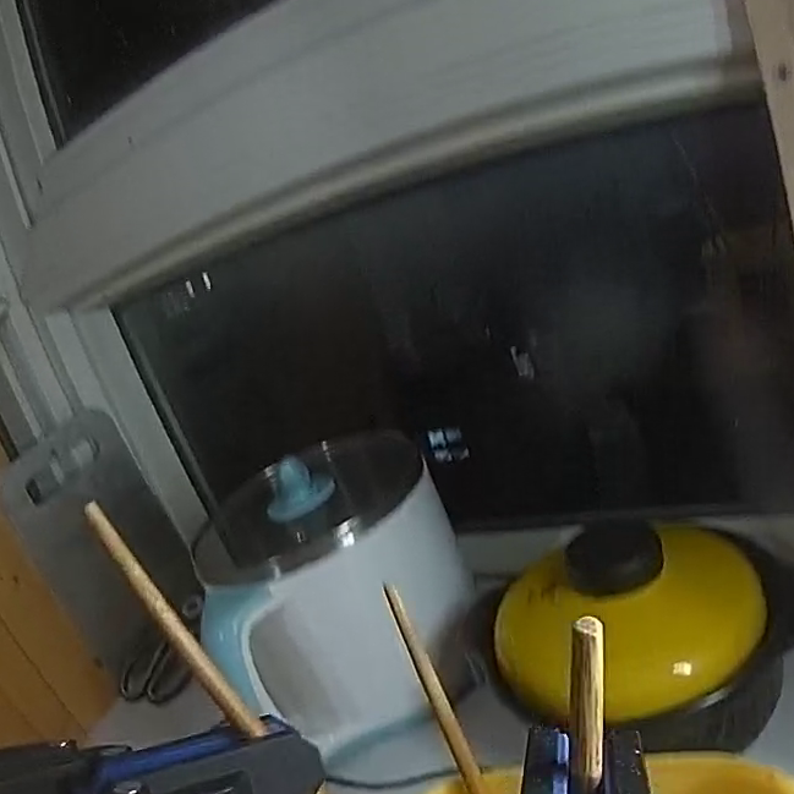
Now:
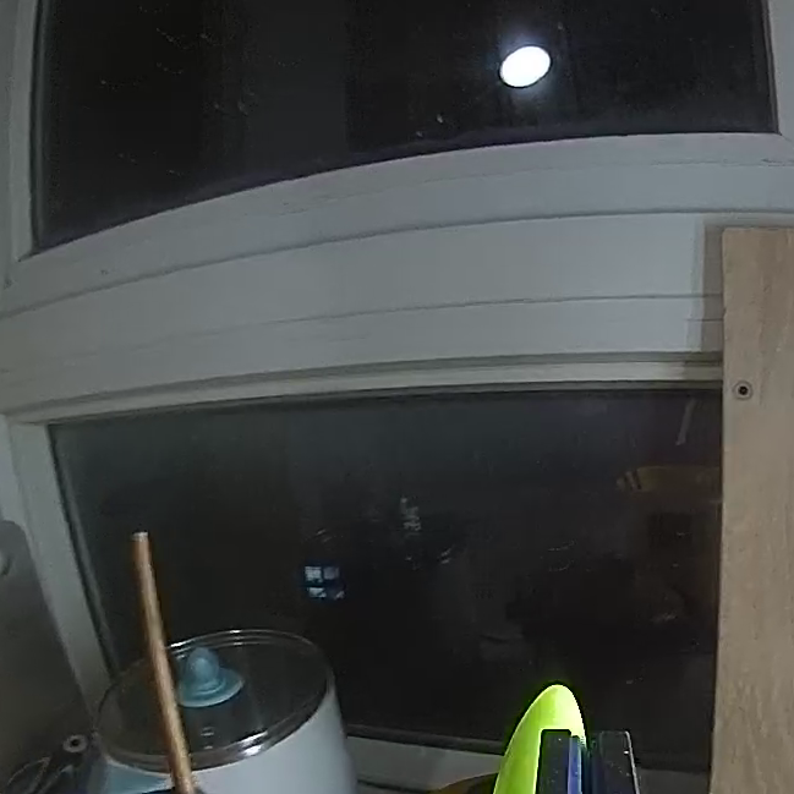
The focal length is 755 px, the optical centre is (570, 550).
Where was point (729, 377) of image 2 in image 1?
[766, 64]
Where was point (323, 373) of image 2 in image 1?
[362, 164]
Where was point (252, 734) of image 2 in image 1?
[346, 521]
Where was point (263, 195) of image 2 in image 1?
[265, 18]
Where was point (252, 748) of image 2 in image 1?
[348, 537]
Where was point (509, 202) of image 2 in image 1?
out of view
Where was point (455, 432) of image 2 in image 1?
[509, 195]
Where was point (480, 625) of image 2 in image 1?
[573, 389]
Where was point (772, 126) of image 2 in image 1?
out of view
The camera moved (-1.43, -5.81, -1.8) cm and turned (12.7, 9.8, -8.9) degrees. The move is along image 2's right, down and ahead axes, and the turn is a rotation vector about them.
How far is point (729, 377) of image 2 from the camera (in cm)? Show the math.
In image 1: (766, 64)
Lens distortion: too large to triangulate
Depth by eye ≈ 36.3 cm
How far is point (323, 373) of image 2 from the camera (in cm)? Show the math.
In image 1: (362, 164)
Lens distortion: too large to triangulate
Depth by eye ≈ 45.8 cm
